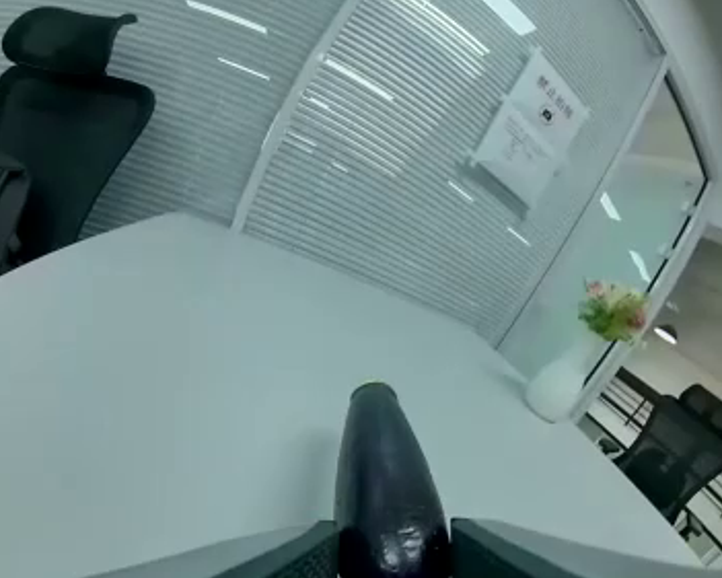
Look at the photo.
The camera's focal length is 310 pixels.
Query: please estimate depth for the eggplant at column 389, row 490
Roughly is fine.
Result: 10 centimeters
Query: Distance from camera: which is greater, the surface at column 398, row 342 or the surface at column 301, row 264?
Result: the surface at column 301, row 264
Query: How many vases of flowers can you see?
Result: Just one
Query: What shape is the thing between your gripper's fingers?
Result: Long and rounded, narrowing towards the far end
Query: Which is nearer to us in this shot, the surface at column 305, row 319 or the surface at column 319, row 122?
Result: the surface at column 305, row 319
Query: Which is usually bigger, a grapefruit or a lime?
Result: A grapefruit
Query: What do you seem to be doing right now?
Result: I seem to be holding an eggplant over a white table, either picking it up or putting it down.
